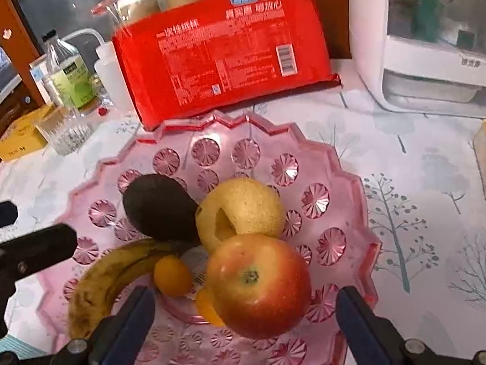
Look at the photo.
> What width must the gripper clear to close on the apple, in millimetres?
The physical width of the apple comes out to 66 millimetres.
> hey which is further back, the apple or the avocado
Comparing the avocado and the apple, the more distant object is the avocado.
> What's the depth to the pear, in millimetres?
Measured from the camera, the pear is 200 millimetres away.
